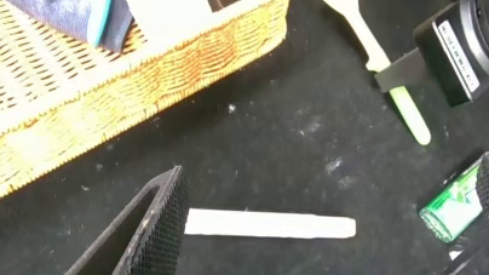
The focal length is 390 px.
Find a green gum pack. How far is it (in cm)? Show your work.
Position in the image: (453, 207)
Edge pixels: (448, 186), (476, 217)
Size in pixels = sqrt((476 - 448)**2 + (217 - 186)**2) = 42 px
True size ~ 3.1 cm
Distance = focal length * true size / size in pixels = 390 * 3.1 / 42 = 28.8 cm
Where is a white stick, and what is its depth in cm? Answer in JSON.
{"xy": [270, 224], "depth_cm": 26.8}
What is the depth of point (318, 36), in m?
0.335
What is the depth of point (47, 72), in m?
0.275
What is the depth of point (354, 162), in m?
0.305
